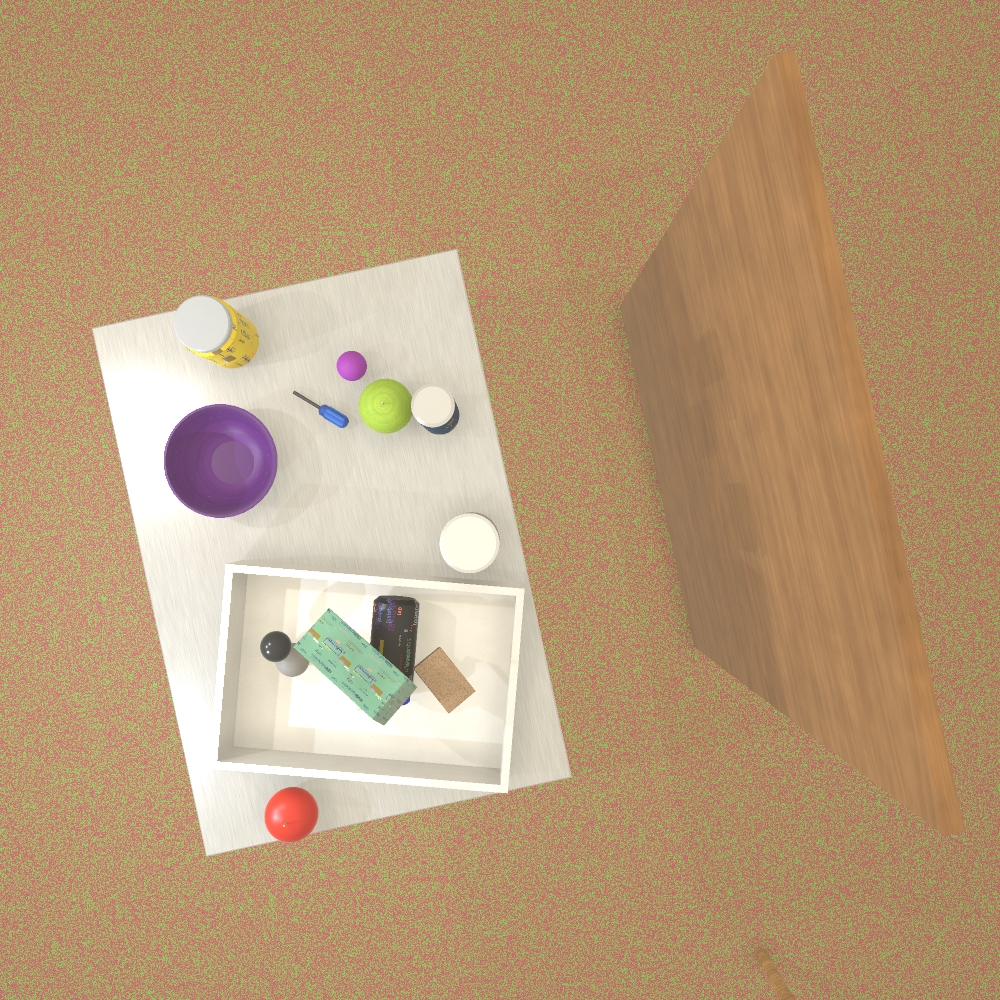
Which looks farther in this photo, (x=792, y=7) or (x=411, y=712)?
(x=792, y=7)

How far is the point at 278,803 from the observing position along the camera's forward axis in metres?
1.191

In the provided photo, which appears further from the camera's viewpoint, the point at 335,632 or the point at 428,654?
the point at 428,654

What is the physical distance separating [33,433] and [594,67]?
144.1 cm

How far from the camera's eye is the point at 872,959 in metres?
1.988

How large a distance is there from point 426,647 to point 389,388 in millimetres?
349

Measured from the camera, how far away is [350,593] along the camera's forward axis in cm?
124.3

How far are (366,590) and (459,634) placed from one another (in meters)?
0.138

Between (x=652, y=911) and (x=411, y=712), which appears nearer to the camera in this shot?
(x=411, y=712)

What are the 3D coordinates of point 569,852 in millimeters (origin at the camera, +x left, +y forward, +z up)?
(-149, 1988, -758)

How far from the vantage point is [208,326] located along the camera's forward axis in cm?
111.6

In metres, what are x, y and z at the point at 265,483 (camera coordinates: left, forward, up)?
(0.310, 1.223, 0.022)

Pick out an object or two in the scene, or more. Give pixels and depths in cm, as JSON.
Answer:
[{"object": "ball", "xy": [275, 646], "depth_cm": 117.0}, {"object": "box", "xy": [355, 667], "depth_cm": 110.4}]

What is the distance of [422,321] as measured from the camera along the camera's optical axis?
49.08 inches

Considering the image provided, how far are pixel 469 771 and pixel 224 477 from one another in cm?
51.0

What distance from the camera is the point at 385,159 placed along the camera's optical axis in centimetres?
198.9

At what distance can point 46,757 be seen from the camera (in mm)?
1989

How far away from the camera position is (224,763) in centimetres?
117.1
